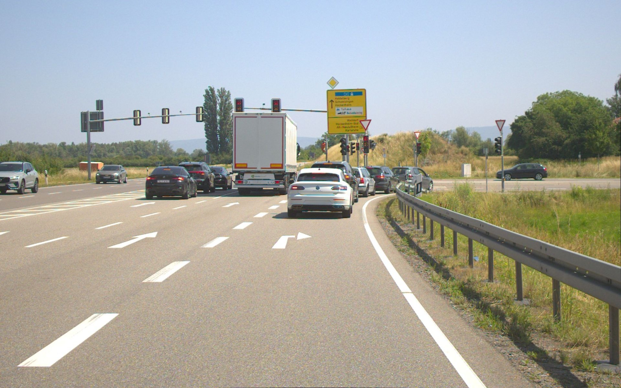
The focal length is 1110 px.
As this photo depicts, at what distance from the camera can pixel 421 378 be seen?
8.04 m

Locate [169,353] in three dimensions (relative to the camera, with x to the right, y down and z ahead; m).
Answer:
(-1.12, 1.31, 8.96)

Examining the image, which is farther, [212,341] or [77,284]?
[77,284]

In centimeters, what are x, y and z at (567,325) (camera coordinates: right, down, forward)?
(237, 124, 1016)

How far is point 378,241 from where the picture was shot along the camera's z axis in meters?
22.2

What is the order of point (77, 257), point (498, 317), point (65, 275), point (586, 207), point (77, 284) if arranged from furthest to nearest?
1. point (586, 207)
2. point (77, 257)
3. point (65, 275)
4. point (77, 284)
5. point (498, 317)

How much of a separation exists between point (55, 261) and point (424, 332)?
8706 mm

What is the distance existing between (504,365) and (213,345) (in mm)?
2448

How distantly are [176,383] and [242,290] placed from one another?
5703mm

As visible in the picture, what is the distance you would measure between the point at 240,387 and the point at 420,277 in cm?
772

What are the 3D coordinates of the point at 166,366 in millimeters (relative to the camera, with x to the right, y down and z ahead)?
(-1079, 1335, 8424)

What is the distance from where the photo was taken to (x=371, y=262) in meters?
17.5

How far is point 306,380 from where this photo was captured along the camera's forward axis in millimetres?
7904

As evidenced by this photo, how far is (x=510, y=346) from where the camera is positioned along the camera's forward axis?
9.52 meters

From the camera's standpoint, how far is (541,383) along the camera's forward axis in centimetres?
789

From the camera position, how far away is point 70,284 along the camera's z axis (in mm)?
14040

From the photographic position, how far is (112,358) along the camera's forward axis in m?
8.82

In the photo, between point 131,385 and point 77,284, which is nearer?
point 131,385

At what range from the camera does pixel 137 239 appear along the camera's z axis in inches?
888

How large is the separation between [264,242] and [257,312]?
1021cm

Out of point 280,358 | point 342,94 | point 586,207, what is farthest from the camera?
point 342,94

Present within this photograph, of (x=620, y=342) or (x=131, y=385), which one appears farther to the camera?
(x=620, y=342)

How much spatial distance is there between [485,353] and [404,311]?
259 cm
